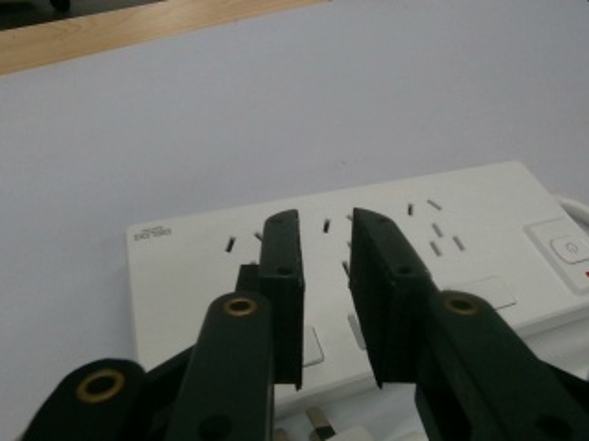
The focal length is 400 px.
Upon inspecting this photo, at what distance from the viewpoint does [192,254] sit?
0.531 feet

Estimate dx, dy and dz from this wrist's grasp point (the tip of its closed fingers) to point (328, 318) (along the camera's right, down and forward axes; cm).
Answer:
(0.6, 3.1, 4.0)

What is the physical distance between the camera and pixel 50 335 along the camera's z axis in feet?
0.52

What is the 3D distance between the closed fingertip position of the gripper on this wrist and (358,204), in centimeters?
8.2

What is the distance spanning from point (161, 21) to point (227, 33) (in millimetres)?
80

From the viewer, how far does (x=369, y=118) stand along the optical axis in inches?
10.79

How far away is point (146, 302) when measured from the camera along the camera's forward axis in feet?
0.48

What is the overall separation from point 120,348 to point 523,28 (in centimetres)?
45.2

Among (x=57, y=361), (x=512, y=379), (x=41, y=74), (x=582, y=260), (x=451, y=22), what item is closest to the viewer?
(x=512, y=379)

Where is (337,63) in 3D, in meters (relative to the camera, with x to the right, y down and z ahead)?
(0.034, -0.123, 0.313)

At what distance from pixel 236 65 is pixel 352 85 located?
0.09m

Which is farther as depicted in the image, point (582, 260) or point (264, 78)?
point (264, 78)

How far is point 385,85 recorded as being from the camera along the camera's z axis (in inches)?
11.87

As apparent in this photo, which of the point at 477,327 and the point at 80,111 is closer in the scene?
the point at 477,327

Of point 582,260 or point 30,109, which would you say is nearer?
point 582,260

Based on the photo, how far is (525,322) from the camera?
0.16 meters

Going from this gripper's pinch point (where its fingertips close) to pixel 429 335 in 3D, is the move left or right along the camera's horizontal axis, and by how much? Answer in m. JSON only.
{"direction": "right", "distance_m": 0.017}

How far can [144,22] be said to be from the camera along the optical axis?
350mm

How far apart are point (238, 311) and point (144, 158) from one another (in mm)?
178

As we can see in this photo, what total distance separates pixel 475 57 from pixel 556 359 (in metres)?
0.27

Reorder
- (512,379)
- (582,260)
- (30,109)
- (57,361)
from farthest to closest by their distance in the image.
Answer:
(30,109) → (582,260) → (57,361) → (512,379)

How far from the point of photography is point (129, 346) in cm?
16.0

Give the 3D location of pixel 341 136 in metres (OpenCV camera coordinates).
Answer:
(0.030, -0.054, 0.258)

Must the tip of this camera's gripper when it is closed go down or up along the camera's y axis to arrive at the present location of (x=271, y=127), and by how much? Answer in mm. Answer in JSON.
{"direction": "up", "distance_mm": 66}

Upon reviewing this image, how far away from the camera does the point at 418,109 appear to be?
0.29m

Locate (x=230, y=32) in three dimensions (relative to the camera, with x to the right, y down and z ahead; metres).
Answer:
(-0.052, -0.155, 0.324)

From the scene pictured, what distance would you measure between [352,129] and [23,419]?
227 millimetres
